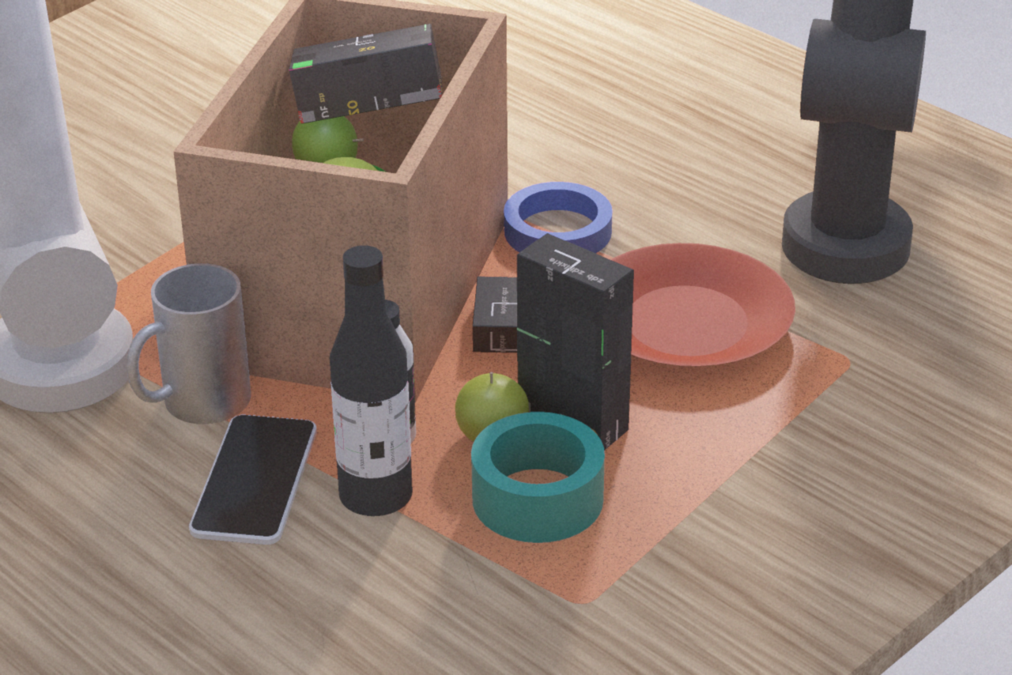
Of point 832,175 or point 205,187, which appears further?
point 832,175

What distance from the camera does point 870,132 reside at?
193.1 centimetres

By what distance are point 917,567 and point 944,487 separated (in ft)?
0.337

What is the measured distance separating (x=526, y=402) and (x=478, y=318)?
0.454ft

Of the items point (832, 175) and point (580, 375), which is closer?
point (580, 375)

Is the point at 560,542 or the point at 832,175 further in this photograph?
the point at 832,175

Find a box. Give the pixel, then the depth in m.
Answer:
(365, 73), 1.900 m

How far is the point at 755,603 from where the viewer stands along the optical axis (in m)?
1.658

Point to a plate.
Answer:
[704,304]

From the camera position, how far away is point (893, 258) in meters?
1.996

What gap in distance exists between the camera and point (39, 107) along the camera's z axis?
1.716 meters

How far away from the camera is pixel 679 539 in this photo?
171.8 centimetres

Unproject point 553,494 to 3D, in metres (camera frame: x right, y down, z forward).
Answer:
(0.037, 0.122, 1.689)

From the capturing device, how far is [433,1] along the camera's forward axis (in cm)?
246.2

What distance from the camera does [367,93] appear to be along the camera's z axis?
6.255ft

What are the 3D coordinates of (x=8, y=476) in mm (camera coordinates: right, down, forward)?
(-409, 114, 1787)

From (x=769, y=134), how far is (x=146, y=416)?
28.96 inches

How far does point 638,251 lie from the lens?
6.579ft

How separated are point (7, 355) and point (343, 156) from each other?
1.119 ft
